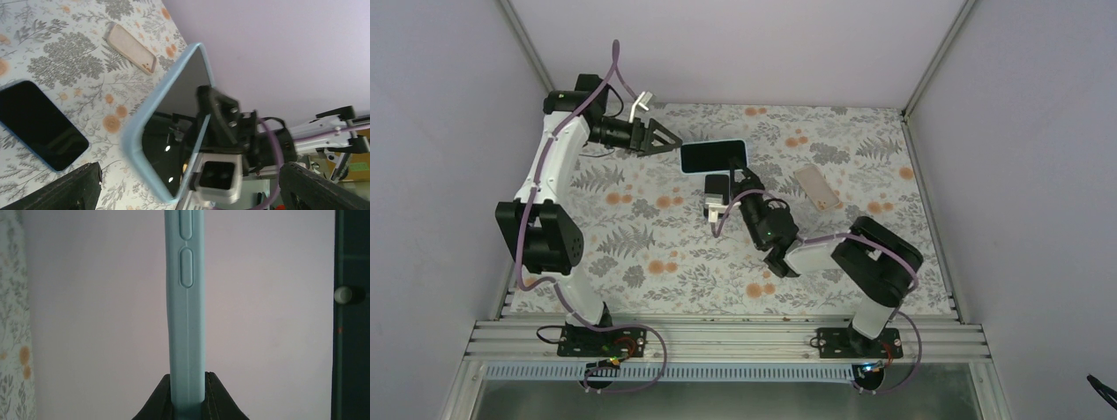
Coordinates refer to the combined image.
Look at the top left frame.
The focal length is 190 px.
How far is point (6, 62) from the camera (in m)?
0.289
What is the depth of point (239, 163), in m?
0.229
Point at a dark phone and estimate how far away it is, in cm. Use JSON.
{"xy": [41, 125], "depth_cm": 29.3}
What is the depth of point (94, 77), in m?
0.401
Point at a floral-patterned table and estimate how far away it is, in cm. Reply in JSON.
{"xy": [65, 57], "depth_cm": 36.4}
